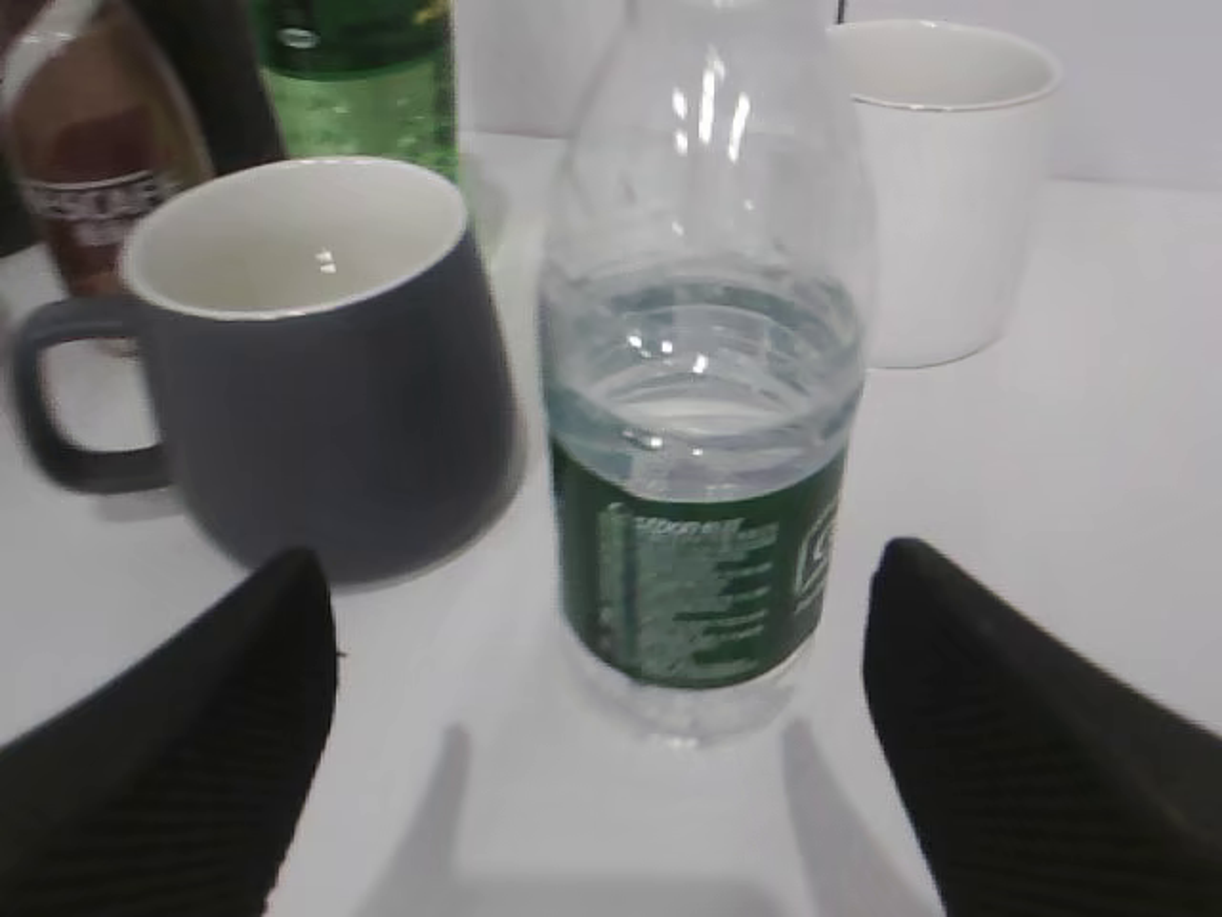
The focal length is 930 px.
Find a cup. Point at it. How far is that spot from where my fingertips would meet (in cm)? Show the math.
Where the fingertips would meet: at (606, 620), depth ≈ 12.1 cm
Cup: at (308, 310), depth ≈ 19.0 cm
Ahead = object depth − fingertip depth = 19.0 − 12.1 = 6.9 cm
Right of the fingertips ≈ -6.1 cm
Down from the fingertips ≈ -4.8 cm
Distance = √(ahead² + right² + down²) = √(6.9² + (-6.1)² + (-4.8)²) = 10.4 cm
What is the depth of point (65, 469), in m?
0.238
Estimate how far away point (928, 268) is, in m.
0.283
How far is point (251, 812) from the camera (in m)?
0.097
